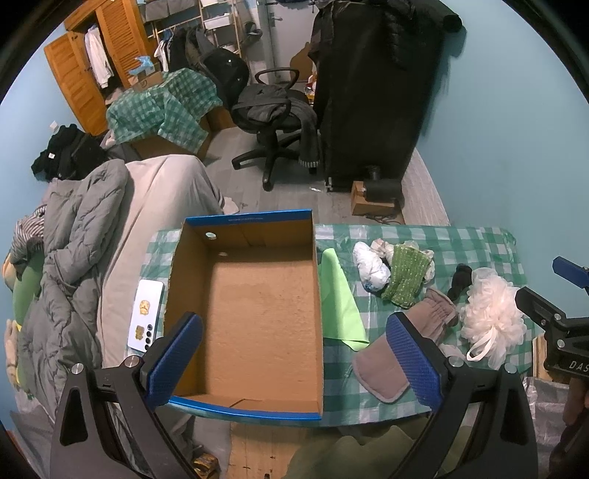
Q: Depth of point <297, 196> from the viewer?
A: 141.9 centimetres.
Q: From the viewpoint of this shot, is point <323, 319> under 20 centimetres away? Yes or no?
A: No
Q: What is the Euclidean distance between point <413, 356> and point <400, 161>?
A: Roughly 130.2 centimetres in a straight line.
